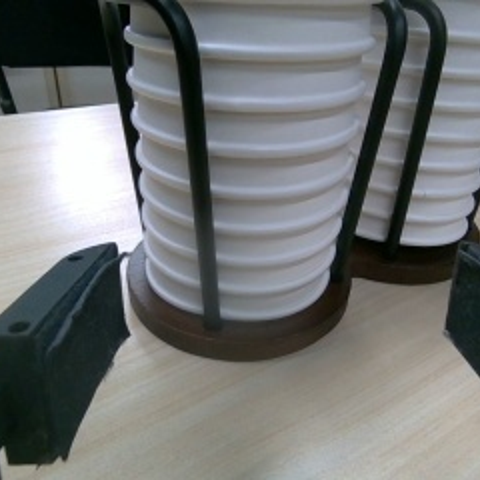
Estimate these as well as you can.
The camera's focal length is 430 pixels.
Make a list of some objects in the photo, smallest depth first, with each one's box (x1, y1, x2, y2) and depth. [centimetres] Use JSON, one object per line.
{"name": "white plastic cup", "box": [130, 0, 374, 62], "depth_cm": 12.0}
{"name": "white plastic cup", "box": [126, 30, 366, 112], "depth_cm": 12.7}
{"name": "white plastic cup", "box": [132, 96, 360, 158], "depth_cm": 13.6}
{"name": "white plastic cup", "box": [136, 138, 354, 200], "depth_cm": 14.4}
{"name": "white plastic cup", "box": [140, 172, 348, 232], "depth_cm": 15.1}
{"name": "white plastic cup", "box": [142, 204, 342, 266], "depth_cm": 16.0}
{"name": "white plastic cup", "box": [144, 230, 336, 298], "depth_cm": 16.6}
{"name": "white plastic cup", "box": [146, 258, 330, 322], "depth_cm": 17.5}
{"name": "white plastic cup", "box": [364, 178, 480, 224], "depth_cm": 21.2}
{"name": "white plastic cup", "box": [356, 214, 468, 246], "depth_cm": 22.1}

